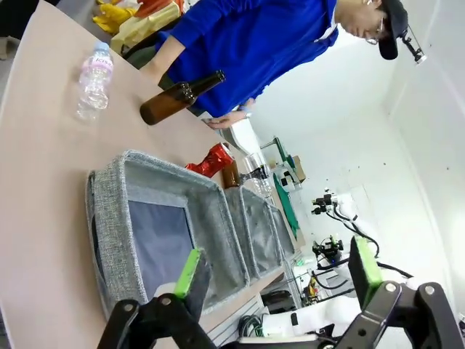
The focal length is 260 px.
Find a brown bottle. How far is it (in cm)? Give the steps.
Location: (182, 94)
Edge pixels: (176, 83), (188, 106)
Span in pixels = √((188 - 176)² + (106 - 83)²) = 26 px
Real span ≈ 5.3 cm
Distance from the camera = focal length · real span / span in pixels = 260 · 5.3 / 26 = 53.0 cm
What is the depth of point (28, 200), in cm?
22.6
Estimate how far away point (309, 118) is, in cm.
325.8
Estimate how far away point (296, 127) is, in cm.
340.6
